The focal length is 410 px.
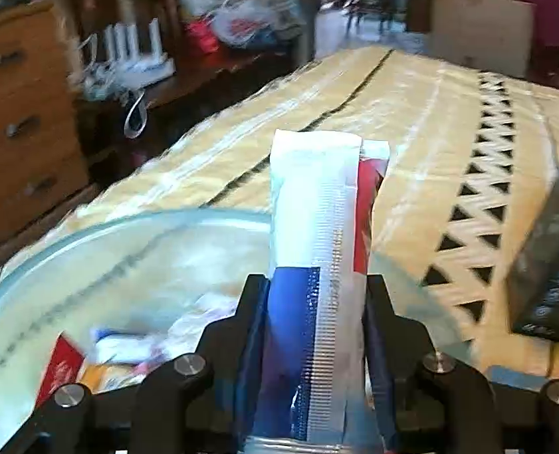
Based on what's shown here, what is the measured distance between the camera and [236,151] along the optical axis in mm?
687

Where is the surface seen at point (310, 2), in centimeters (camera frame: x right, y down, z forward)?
(16.1, -132.8, 217.3)

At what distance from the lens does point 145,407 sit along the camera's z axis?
0.234 feet

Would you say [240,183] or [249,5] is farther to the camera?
[249,5]

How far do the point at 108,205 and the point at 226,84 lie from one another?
1159 mm

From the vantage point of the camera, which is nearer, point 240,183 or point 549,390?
point 549,390

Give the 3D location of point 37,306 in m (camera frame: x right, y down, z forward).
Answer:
(-0.202, 0.071, 0.295)

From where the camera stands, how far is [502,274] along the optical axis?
0.46 metres

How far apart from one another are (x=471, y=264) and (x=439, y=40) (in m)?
1.38

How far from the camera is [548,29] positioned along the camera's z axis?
3.990 ft

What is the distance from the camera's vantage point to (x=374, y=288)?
11.1 cm

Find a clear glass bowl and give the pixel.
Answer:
(10, 293)

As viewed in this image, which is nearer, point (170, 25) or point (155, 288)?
point (155, 288)

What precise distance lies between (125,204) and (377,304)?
20.85 inches

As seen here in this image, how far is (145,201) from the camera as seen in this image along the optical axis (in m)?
0.58

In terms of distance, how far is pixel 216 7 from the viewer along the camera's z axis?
1.69 meters

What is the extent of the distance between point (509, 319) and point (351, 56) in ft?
3.31

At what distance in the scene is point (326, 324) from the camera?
0.10m

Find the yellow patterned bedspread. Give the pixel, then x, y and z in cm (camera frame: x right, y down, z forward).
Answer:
(455, 113), at (40.3, -25.5, 85.2)
